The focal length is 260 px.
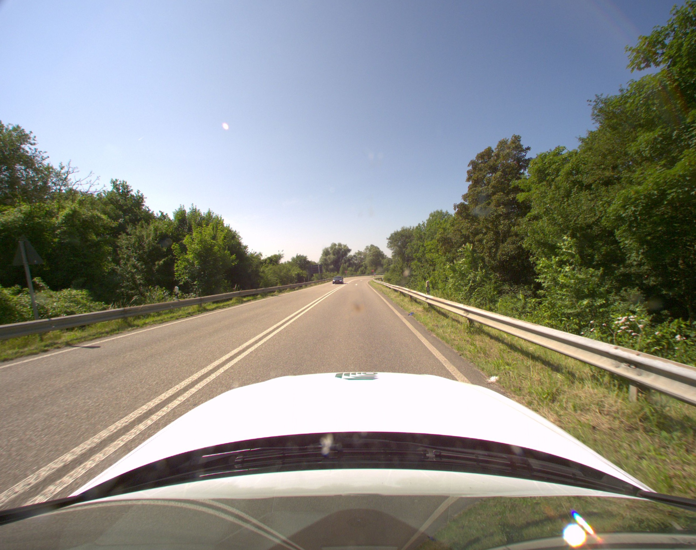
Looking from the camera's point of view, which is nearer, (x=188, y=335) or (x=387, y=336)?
(x=387, y=336)

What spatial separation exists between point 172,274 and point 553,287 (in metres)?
26.7

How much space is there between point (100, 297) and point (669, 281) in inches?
1016

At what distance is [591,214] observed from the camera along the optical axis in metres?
10.0

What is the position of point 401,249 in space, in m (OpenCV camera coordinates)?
(12.61, -6.00, 66.99)

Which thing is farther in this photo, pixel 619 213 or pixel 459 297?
pixel 459 297

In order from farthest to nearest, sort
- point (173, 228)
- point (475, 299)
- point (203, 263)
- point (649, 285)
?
1. point (173, 228)
2. point (203, 263)
3. point (475, 299)
4. point (649, 285)

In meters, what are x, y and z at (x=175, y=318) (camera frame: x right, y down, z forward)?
(-6.82, 1.69, 10.02)

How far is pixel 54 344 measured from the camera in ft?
20.1

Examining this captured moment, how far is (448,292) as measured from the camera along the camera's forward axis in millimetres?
17880

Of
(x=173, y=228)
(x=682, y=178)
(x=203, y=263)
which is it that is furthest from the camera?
(x=173, y=228)

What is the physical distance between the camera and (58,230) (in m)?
13.2

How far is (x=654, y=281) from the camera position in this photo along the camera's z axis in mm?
9166

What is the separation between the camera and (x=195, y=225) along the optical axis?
2364cm

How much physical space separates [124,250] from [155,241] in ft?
8.63

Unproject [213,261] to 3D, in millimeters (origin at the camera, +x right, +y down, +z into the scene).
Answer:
(-11221, -932, 21037)

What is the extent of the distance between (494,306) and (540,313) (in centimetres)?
467

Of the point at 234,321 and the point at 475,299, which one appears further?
the point at 475,299

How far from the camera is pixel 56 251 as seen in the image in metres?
13.6

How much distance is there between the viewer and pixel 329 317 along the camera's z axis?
9.41 meters

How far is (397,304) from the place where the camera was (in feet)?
42.9

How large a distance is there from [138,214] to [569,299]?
38.6 metres

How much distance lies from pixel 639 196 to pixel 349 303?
36.1ft
